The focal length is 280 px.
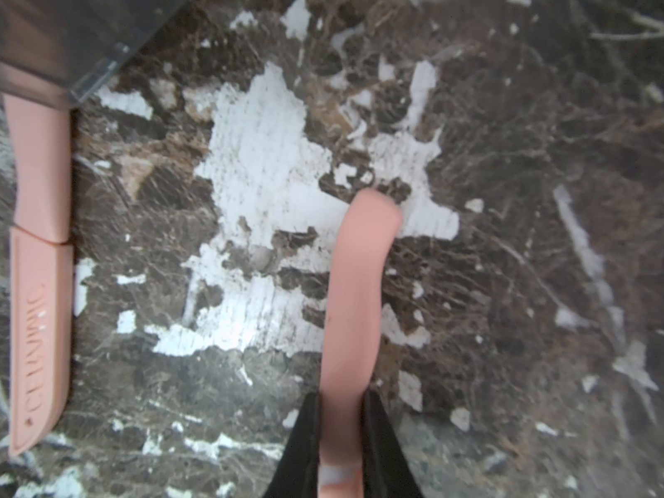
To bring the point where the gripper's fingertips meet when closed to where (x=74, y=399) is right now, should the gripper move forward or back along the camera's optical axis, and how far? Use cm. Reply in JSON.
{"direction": "forward", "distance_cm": 2.1}

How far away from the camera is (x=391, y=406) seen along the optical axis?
0.103 m

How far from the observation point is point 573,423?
9.8 centimetres

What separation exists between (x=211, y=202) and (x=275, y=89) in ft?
0.142

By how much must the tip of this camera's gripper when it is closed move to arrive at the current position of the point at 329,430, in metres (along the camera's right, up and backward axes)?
(-0.004, -0.005, 0.004)

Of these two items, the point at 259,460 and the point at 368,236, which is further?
the point at 259,460

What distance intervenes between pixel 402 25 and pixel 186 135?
0.081 metres

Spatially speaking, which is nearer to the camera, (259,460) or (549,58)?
(549,58)

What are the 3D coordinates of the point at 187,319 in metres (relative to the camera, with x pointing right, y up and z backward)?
(-0.055, -0.025, -0.107)

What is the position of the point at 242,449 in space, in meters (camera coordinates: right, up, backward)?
(-0.035, -0.074, -0.111)

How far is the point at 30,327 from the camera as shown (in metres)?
0.107

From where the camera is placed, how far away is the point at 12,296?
4.18 inches

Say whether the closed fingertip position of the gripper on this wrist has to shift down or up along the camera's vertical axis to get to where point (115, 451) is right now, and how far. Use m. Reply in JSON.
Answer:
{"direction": "down", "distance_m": 0.026}

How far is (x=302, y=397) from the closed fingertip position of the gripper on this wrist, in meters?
0.018

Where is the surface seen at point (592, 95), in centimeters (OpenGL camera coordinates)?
(8.4, 4.6, -8.8)

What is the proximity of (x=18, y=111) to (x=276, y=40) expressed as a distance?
8.9 centimetres

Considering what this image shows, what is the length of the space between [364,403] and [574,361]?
0.076 metres

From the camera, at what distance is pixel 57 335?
4.22 inches

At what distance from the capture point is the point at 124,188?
10.4cm

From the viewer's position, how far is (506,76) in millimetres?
89

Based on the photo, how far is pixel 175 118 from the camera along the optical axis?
100mm

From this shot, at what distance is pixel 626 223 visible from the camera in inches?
3.54

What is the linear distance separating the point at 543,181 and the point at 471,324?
0.051 metres

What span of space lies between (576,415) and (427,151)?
0.103 metres
